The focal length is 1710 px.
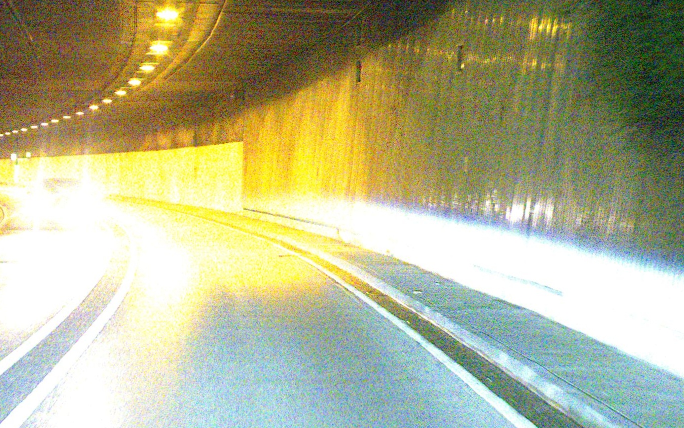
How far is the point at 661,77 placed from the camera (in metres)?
10.4

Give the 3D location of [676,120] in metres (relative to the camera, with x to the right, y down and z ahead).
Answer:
(2.00, -0.55, 10.25)

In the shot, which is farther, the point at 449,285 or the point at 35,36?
the point at 35,36

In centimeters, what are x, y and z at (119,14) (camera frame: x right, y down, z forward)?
(-459, -410, 3528)

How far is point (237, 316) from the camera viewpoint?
1927 cm

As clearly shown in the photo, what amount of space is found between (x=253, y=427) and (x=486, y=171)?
11.5m

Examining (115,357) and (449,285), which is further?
(449,285)

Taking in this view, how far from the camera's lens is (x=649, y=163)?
13185mm

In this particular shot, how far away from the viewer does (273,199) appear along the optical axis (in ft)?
181

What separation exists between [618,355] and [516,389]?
1.73 m

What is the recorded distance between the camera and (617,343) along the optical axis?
47.8 ft

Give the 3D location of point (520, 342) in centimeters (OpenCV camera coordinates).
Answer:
(160, 115, 1543)

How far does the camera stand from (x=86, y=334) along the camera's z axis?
16.9 metres

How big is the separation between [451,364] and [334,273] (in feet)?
43.8

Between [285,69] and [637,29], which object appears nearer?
[637,29]

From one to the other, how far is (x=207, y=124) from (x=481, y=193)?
55549 mm

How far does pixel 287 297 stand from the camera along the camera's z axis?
22602 mm

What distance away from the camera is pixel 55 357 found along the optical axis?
14.7 meters

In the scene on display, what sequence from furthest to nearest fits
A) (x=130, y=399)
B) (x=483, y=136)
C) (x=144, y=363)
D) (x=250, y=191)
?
(x=250, y=191) > (x=483, y=136) > (x=144, y=363) > (x=130, y=399)

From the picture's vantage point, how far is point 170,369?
13921 mm

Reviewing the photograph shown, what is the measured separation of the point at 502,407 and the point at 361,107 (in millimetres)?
25123

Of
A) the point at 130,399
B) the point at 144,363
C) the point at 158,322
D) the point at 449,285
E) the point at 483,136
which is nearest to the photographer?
the point at 130,399

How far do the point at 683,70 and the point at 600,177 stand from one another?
532cm
